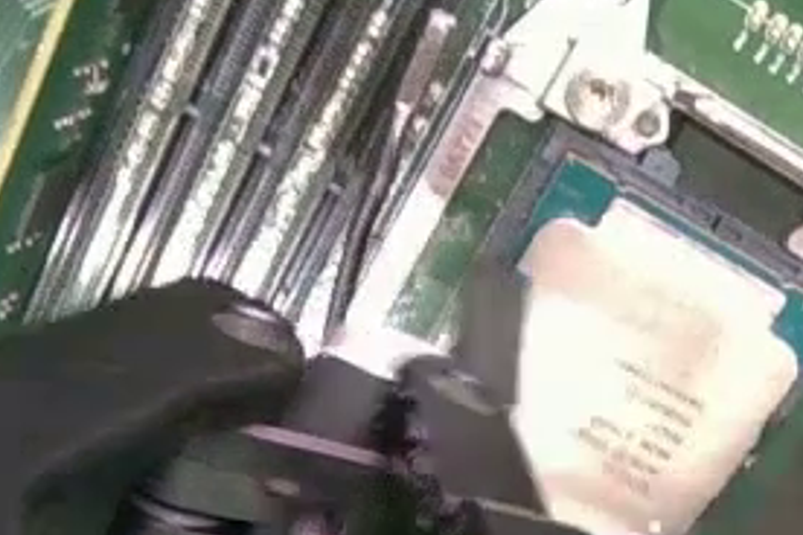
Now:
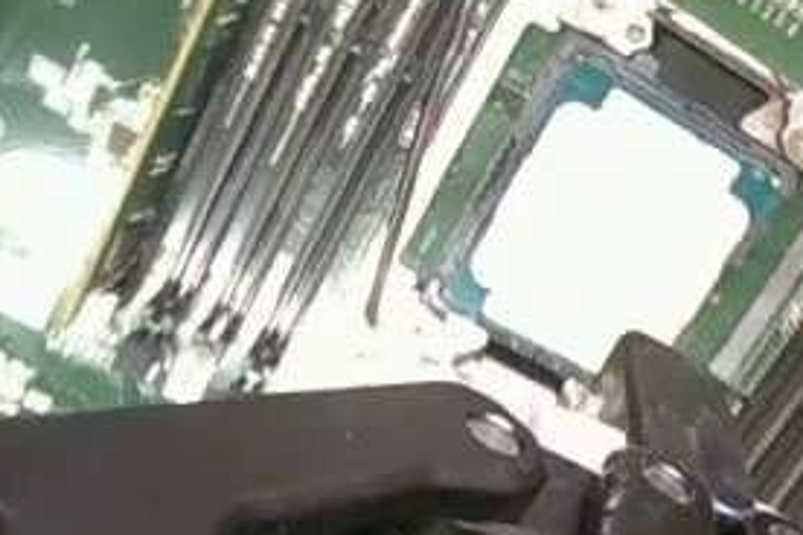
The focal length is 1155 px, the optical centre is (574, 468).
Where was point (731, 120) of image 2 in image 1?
[775, 237]
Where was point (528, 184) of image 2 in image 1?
hidden
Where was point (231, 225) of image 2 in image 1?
hidden
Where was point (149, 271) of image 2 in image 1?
out of view
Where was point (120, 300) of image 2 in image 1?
out of view
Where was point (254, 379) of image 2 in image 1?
out of view
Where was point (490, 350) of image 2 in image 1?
hidden
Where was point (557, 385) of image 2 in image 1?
out of view
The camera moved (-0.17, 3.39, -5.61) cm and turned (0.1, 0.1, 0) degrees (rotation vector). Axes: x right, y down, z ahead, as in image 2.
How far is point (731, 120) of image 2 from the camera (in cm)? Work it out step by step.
In image 1: (775, 237)
Lens distortion: small
With the camera's turn undone = (775, 237) rotated by (-0.1, -0.1, 0) degrees = (773, 239)
Disparity in y = 239 - 120 = 119 px
Pixels from centre = 239 - 468 = -229 px
Depth = (focal length × move down - pixels from centre × move ahead) / disparity = (1155 × 3.39 - (-229) × (-5.61)) / 119 = (3915.45 - 1284.69) / 119 = 2630.76 / 119 = 22.1 cm
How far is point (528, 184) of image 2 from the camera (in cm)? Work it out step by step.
In image 1: hidden, so can't triangulate
Depth by eye ≈ 21.8 cm
